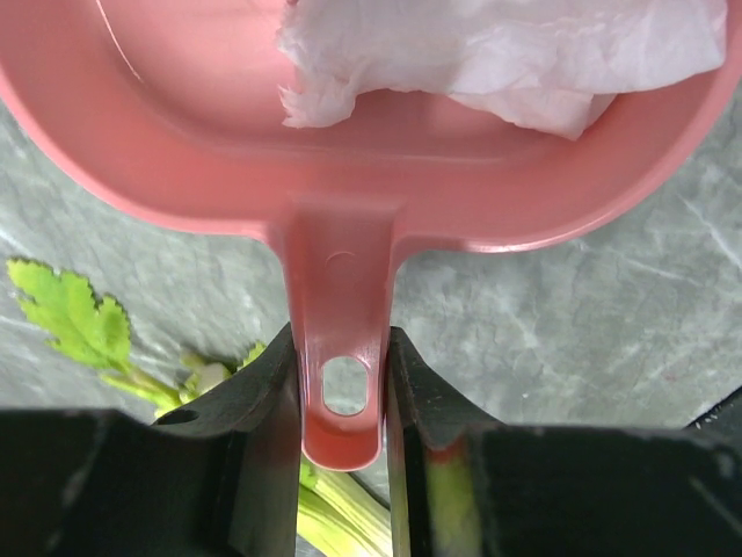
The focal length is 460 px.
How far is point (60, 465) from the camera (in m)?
0.03
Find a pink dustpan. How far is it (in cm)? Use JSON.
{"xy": [151, 98], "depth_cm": 11.7}
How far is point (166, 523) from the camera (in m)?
0.05
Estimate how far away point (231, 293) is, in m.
0.18
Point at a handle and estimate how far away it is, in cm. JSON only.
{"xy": [336, 254], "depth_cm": 11.1}
